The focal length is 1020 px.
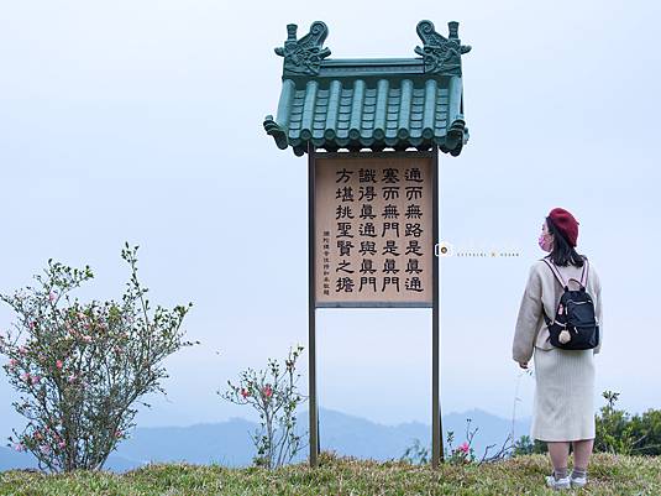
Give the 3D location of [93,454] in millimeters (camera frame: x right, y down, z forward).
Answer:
(-2026, 1762, 8756)

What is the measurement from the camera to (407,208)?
7.60 meters

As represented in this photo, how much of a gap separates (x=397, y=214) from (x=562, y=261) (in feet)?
4.46

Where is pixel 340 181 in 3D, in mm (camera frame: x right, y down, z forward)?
(74, -498, 7636)

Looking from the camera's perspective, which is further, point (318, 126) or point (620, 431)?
point (620, 431)

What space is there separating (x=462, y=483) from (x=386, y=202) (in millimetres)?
2100

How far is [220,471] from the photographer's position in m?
7.76

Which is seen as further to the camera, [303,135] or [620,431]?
[620,431]

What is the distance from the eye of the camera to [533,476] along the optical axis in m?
7.42

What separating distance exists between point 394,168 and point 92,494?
124 inches

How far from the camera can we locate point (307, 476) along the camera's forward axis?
7.36 m

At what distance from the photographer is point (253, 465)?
318 inches

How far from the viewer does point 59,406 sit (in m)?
8.71

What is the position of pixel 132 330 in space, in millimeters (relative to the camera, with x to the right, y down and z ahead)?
(-1707, 715, 8846)

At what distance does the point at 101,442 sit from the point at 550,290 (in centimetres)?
418

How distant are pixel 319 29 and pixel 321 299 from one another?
81.1 inches

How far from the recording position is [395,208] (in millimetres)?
7605

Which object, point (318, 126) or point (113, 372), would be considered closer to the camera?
point (318, 126)

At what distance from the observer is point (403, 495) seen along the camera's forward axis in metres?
6.86

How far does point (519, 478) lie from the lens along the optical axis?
290 inches

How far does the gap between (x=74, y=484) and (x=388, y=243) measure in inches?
113
